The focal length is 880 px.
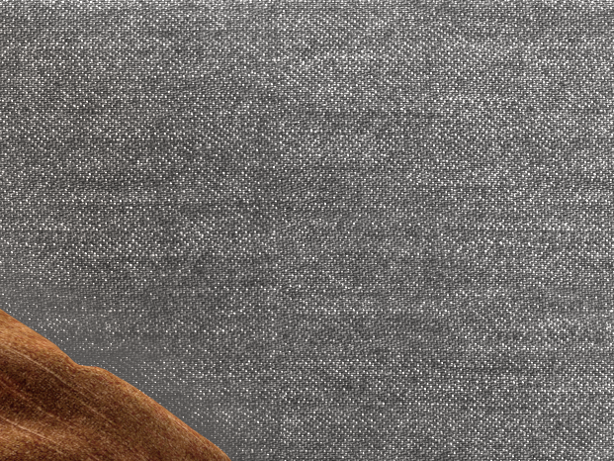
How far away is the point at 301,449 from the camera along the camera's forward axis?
1.17m

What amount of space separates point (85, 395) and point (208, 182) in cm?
31

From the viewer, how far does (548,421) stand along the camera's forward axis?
3.73 feet

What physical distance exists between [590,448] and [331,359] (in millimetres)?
366

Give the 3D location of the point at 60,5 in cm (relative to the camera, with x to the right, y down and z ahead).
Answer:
(-32, -29, 120)

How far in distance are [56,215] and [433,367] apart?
534mm

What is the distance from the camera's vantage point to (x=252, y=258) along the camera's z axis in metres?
1.17

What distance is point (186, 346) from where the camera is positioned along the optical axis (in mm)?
1172

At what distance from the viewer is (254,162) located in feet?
3.83

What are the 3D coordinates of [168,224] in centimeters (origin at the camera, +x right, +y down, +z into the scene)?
(-18, -1, 117)

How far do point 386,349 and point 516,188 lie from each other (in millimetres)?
274

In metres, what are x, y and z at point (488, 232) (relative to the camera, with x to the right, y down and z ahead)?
(0.24, 0.00, 1.14)

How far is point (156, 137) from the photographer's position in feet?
3.85

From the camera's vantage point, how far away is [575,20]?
45.1 inches

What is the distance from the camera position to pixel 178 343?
1173 mm

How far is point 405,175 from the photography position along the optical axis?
1.15 meters

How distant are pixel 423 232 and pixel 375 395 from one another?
0.74 ft

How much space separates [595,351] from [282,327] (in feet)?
1.37
